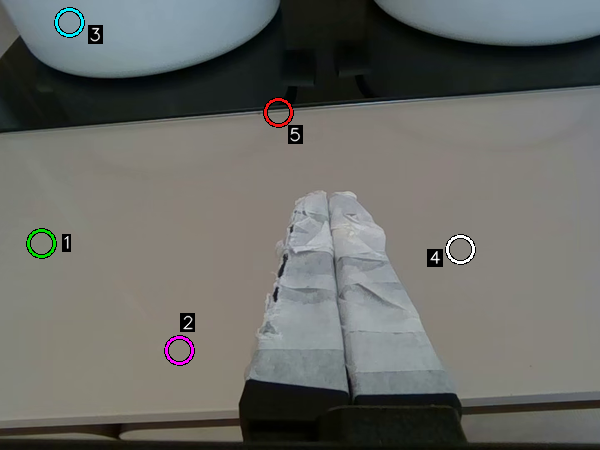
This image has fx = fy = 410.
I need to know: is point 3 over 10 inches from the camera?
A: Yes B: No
A
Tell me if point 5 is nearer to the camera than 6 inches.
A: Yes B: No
B
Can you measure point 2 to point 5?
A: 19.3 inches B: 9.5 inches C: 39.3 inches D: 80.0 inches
B
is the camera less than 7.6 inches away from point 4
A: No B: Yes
A
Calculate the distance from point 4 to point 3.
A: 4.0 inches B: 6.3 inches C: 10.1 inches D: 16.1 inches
D
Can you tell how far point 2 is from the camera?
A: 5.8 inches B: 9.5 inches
B
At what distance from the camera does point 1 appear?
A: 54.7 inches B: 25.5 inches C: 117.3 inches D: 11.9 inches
D
